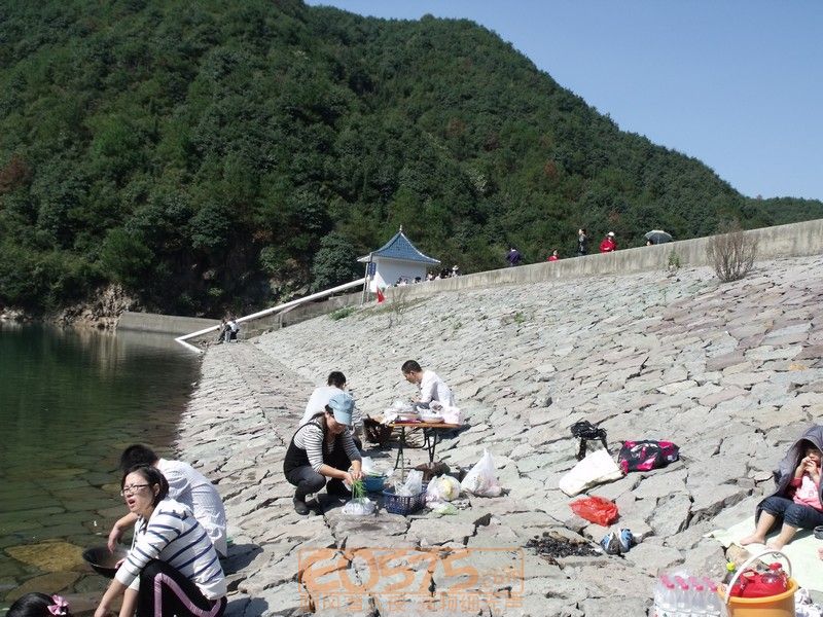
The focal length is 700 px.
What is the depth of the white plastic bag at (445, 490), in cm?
568.4
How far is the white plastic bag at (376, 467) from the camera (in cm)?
622.7
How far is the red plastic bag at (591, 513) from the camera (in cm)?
511.7
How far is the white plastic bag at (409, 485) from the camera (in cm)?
548.8
